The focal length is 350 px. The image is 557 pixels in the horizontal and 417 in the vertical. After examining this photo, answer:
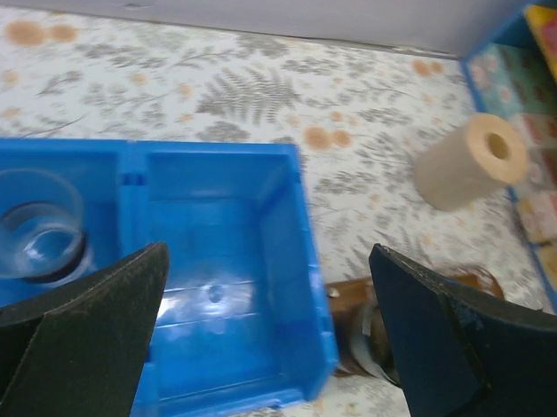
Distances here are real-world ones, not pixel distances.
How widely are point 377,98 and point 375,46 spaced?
0.409 feet

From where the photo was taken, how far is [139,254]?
0.409 ft

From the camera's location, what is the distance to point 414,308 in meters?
0.106

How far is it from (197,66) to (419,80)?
394 mm

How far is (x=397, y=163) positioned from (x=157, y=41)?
387 mm

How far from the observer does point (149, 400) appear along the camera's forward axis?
9.14 inches

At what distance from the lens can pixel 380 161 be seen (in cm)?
52.6

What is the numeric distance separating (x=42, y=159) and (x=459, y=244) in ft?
1.738

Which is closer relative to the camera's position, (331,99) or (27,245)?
(27,245)

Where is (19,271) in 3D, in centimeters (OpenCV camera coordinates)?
(-24.2, 5.9, 31.8)

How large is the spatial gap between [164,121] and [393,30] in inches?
17.69

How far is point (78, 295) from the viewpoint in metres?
0.087

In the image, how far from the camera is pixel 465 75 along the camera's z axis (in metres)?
0.669

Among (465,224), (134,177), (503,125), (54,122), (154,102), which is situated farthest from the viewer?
(465,224)

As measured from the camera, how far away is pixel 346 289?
1.313ft

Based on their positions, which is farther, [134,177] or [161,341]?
[161,341]

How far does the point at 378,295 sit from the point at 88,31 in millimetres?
491

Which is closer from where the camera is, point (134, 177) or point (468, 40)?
point (134, 177)

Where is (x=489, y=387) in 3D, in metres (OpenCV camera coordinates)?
(0.043, 0.036, 0.070)

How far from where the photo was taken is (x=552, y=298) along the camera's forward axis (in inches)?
21.21

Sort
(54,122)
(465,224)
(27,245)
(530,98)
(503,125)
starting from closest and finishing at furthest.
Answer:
(27,245) < (54,122) < (503,125) < (465,224) < (530,98)

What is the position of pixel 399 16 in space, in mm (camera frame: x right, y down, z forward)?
(208, -331, 598)

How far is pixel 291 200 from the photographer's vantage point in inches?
13.17
